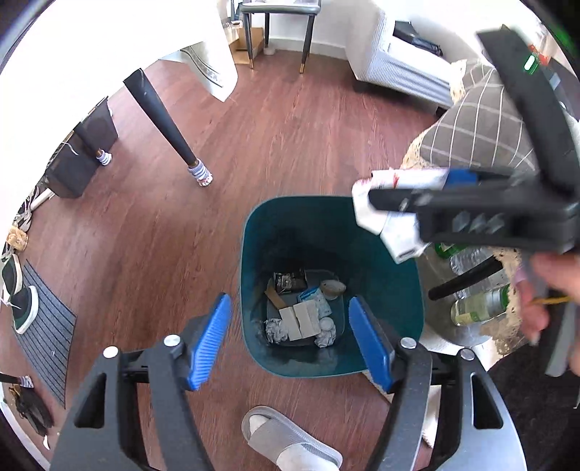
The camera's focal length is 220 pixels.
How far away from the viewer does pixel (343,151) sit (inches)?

About 28.8 inches from the camera.

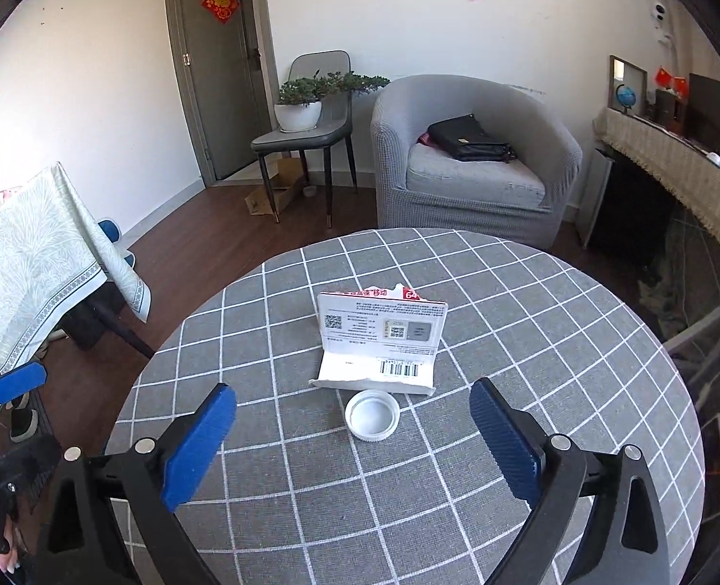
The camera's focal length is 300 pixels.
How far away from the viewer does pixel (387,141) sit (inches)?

About 31.5 inches from the camera.

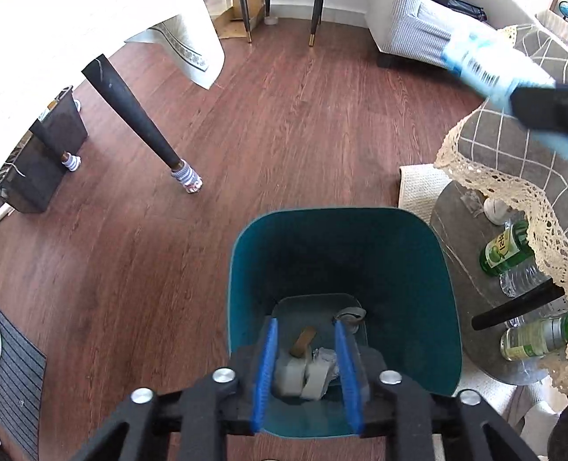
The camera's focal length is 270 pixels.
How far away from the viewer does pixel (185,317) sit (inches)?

About 20.0 inches from the camera.

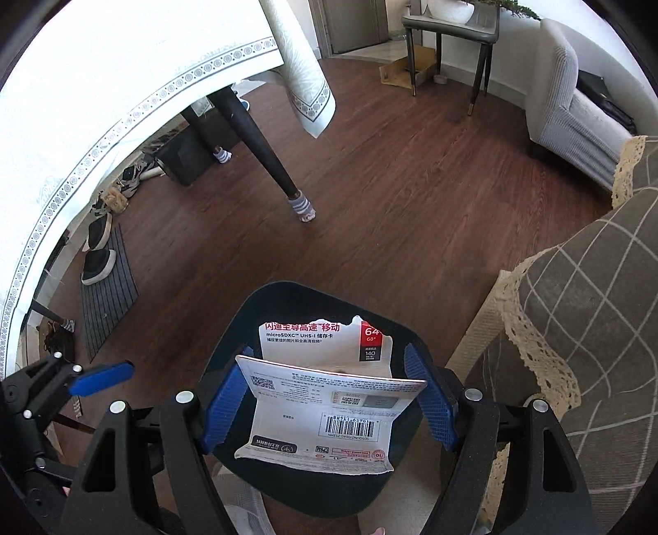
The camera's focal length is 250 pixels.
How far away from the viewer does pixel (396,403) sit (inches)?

About 4.0 inches from the camera.

